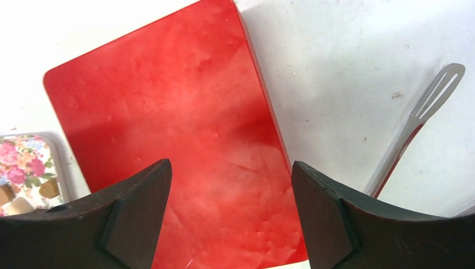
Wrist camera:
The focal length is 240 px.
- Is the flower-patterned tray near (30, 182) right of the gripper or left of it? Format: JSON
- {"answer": "left"}
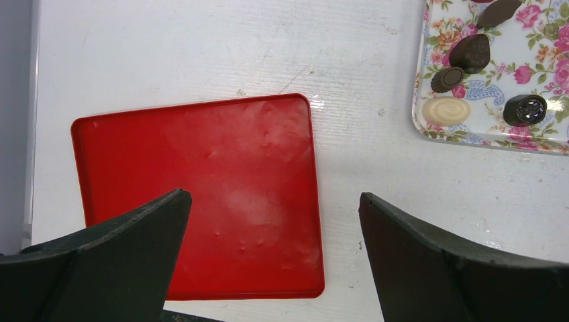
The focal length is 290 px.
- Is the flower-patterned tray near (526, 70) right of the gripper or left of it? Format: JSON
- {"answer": "right"}
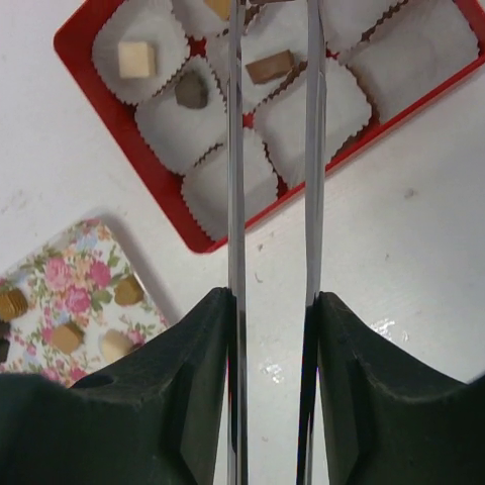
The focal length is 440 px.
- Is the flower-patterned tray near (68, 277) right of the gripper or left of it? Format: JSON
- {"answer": "left"}
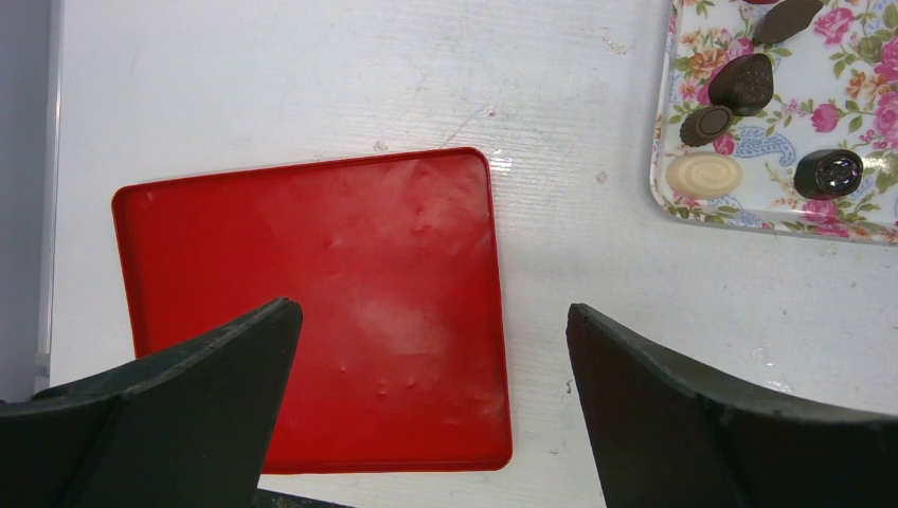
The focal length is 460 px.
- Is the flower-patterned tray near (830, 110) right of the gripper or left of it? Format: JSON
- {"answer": "right"}
